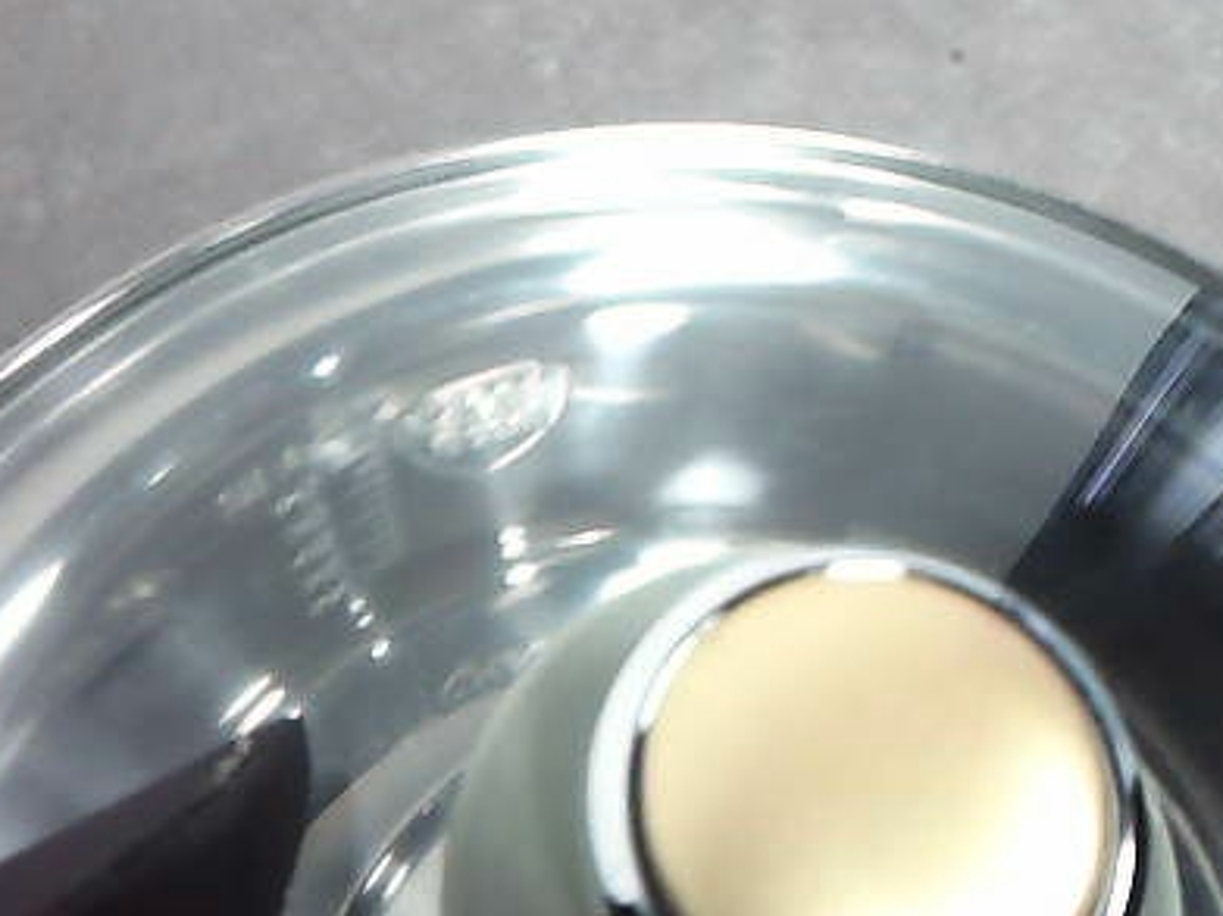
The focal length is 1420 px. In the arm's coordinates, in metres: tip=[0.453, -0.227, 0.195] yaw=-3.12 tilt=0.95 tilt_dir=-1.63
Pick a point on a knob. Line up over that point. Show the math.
Knob: at (877, 814)
Going straight down, the gripper lands at: (791, 757)
Offset right in the picture ≈ 0.006 m
Offset up in the picture ≈ -0.010 m
Picture right, in the arm's axes = (cos(yaw), sin(yaw)) = (cos(-3.12), sin(-3.12)) = (-1.000, -0.022)
Picture up, in the arm's axes = (-sin(yaw), cos(yaw)) = (0.022, -1.000)
Move = offset right × picture right + offset up × picture up = 0.006 × (-1.000, -0.022) + (-0.010) × (0.022, -1.000) = (-0.006, 0.010) m
Goal = tip + move = (0.453, -0.227) + (-0.006, 0.010) = (0.447, -0.217) m
Distance to move = √((-0.006)² + 0.010²) = 0.012 m
Lined up to begin with (within 0.02 m)? 0.012 < 0.02, so yes
